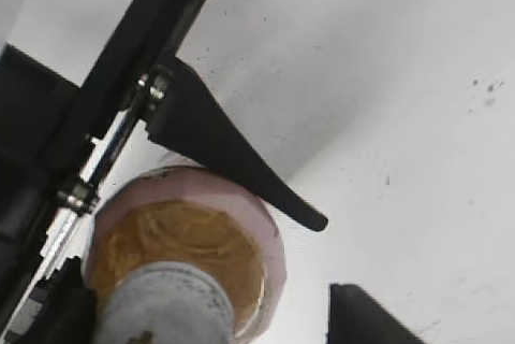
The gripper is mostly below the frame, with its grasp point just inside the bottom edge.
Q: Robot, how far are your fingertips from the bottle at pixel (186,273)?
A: ~0.018 m
